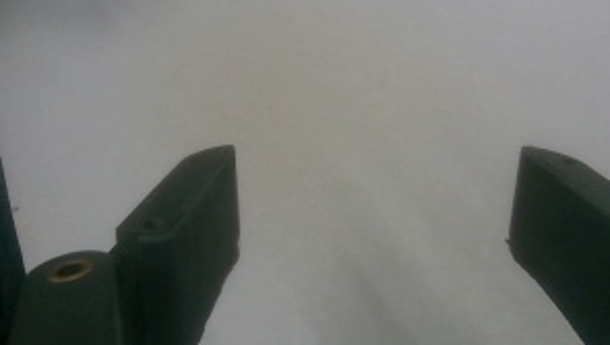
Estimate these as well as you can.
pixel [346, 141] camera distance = 21.3 cm.
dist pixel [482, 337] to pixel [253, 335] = 8.1 cm.
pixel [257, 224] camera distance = 19.3 cm.
